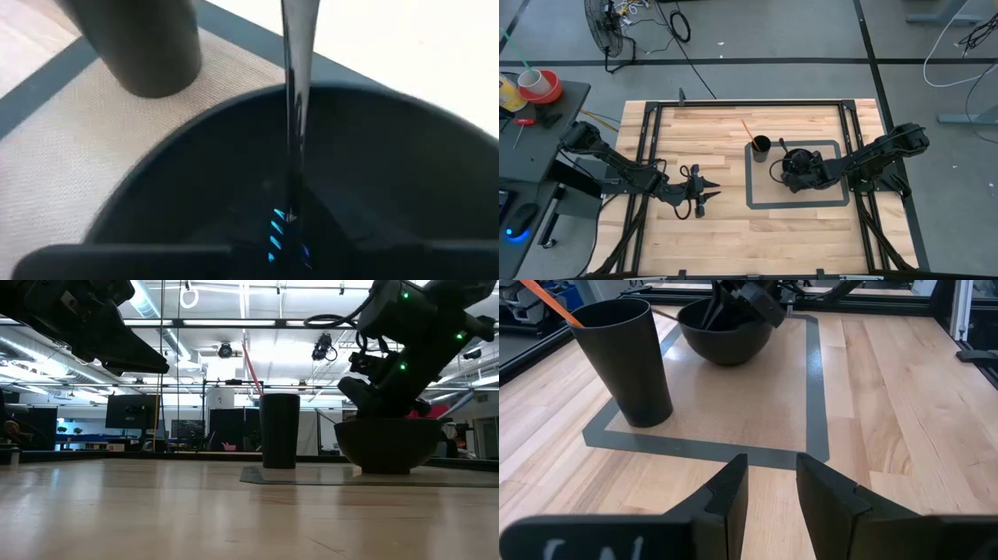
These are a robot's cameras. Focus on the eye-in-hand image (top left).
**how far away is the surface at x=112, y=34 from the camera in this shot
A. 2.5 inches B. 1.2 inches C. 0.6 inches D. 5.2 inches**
D

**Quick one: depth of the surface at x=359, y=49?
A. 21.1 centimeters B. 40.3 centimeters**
A

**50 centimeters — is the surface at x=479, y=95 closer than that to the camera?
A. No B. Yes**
B

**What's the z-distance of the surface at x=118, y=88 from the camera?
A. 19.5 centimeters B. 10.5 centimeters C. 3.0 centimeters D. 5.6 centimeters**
A

